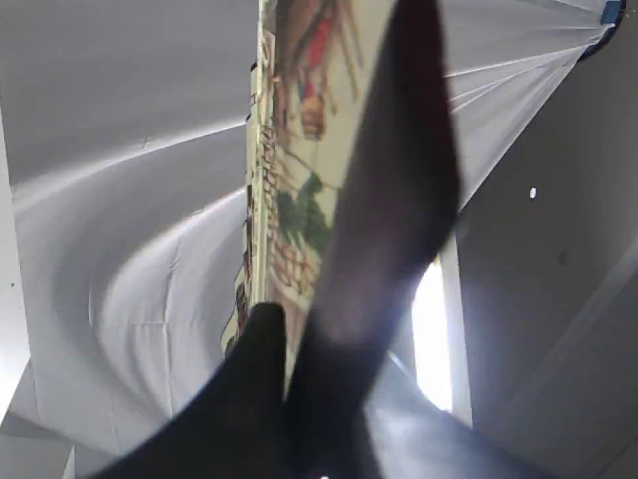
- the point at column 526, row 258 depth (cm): 443
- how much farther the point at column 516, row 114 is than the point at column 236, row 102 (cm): 24
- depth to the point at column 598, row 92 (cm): 362
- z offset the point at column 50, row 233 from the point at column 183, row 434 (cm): 165
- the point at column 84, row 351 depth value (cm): 211
